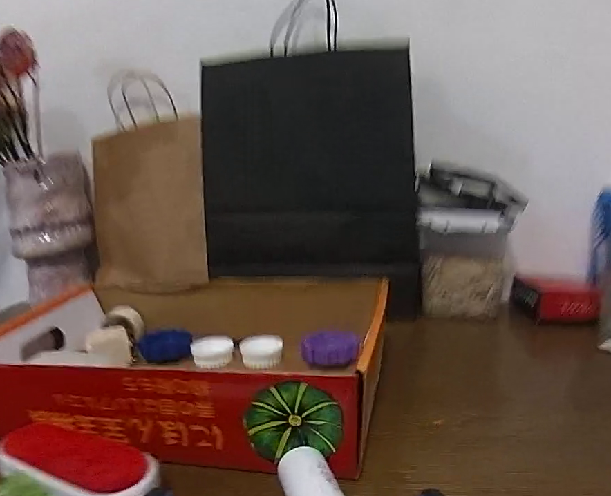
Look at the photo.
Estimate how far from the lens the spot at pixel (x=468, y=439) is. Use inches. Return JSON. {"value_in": 12.8}
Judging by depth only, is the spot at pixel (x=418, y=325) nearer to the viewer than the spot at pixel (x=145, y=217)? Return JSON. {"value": true}
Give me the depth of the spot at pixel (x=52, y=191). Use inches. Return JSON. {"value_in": 27.1}
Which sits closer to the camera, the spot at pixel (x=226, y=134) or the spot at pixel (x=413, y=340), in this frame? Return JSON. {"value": "spot at pixel (x=413, y=340)"}
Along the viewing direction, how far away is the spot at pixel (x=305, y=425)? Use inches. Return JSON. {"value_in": 11.2}
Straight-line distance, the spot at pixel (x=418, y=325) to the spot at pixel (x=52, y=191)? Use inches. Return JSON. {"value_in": 21.1}
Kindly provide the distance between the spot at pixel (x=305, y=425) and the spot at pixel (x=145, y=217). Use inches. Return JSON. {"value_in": 19.5}
